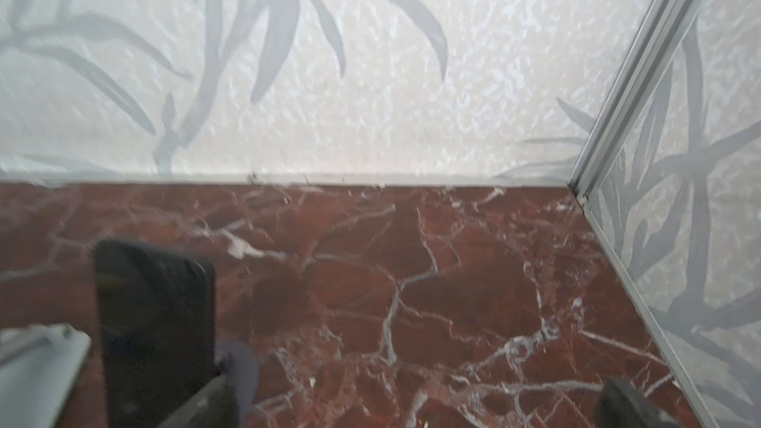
Q1. The black phone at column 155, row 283 stays where it is. Does the white stand at column 26, row 371 need to move up or down in the image to get there?
A1. up

Q2. Need to move the gripper away from the white stand at column 26, row 371 — which way sideways should it go?
A2. right

Q3. Does the black phone appear to the right of the jaws?
A3. No

